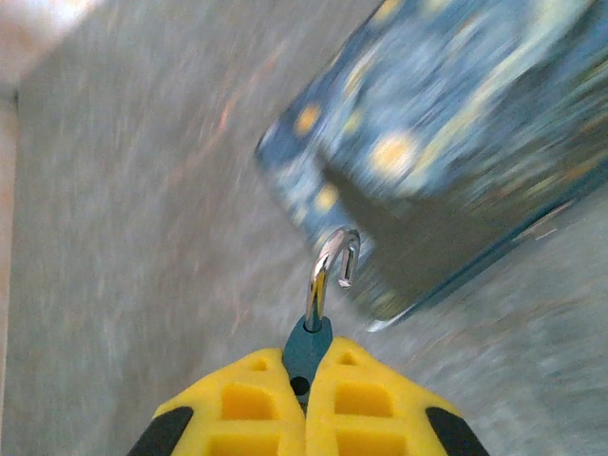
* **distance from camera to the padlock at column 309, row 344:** 9.0 centimetres
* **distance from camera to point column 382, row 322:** 16.5 centimetres
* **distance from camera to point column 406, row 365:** 23.0 centimetres
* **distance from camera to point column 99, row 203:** 44.2 centimetres
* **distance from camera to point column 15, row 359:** 50.1 centimetres
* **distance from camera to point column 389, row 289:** 16.6 centimetres
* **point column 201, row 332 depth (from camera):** 32.5 centimetres
